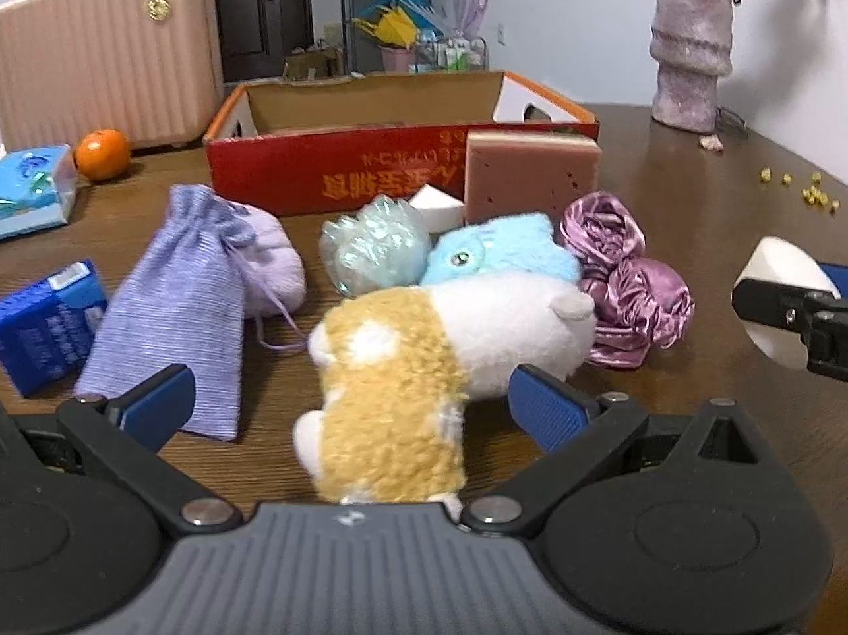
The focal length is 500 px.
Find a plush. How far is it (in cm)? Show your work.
Position in the image: (508, 242)
Edges: (432, 249), (564, 248)
Apparent size = √((564 − 432)² + (249 − 248)²) = 132 px
Physical size ≈ 7.4 cm
Depth = focal length × physical size / apparent size = 500 × 7.4 / 132 = 28.0 cm
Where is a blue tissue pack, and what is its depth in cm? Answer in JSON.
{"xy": [39, 331], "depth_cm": 22.0}
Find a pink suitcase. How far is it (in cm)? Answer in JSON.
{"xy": [116, 42], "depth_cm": 48.9}
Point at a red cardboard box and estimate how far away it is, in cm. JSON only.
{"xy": [321, 146], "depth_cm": 36.8}
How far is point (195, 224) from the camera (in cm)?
25.7
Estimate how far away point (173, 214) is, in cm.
26.2
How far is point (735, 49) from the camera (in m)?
0.65
